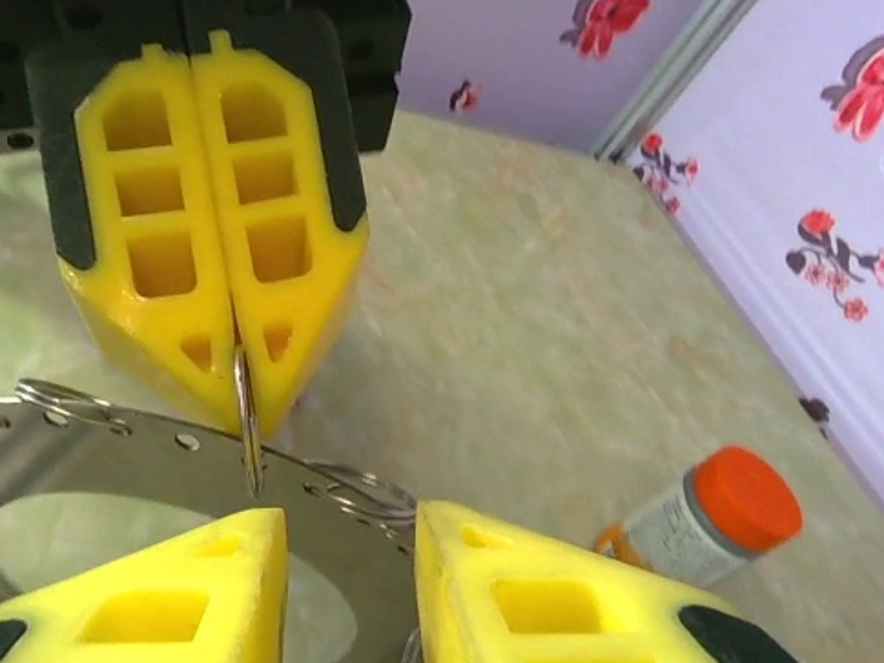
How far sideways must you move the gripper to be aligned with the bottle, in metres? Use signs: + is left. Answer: -0.195
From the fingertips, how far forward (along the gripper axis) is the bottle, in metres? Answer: 0.200
